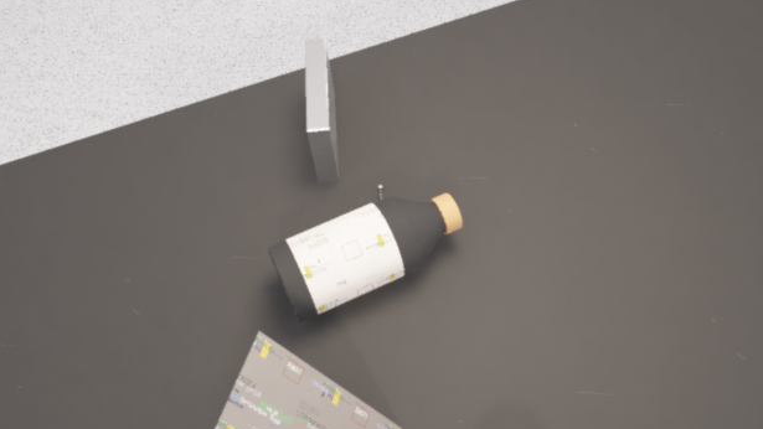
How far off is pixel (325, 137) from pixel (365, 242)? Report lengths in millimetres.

102 millimeters.

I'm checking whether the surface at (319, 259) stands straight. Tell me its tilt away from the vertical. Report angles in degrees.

73°.

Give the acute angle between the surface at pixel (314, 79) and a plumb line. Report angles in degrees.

90°.

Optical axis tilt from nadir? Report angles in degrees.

33°.

